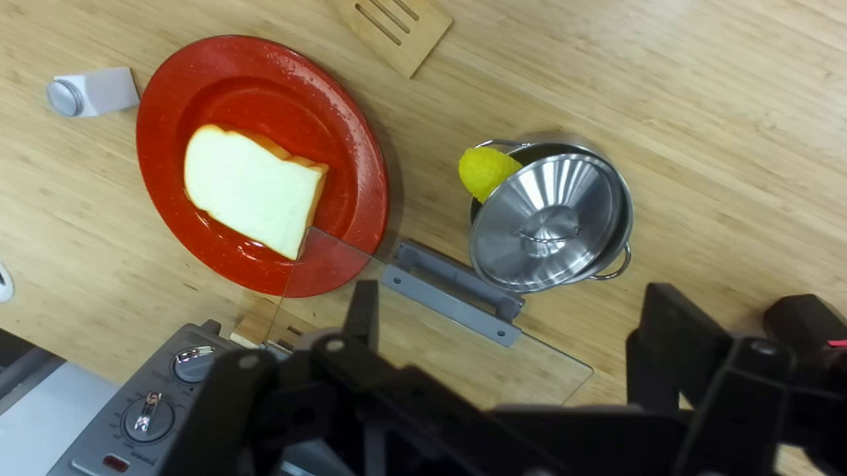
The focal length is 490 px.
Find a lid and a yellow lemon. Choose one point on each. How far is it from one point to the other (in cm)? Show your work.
Lid: at (548, 217), depth ≈ 35.0 cm
Yellow lemon: at (486, 166), depth ≈ 32.9 cm
Gap in the image plane ≈ 5.8 cm
Depth gap = 35.0 - 32.9 = 2.1 cm
Total distance = √(gap in the image plane² + depth gap²) = √(5.8² + 2.1²) = 6.2 cm
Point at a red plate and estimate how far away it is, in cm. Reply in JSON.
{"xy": [236, 81], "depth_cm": 44.0}
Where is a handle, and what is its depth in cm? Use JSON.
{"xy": [616, 275], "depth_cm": 44.4}
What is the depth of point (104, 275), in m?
0.61
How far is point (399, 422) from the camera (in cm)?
8.6
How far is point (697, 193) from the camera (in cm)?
40.1
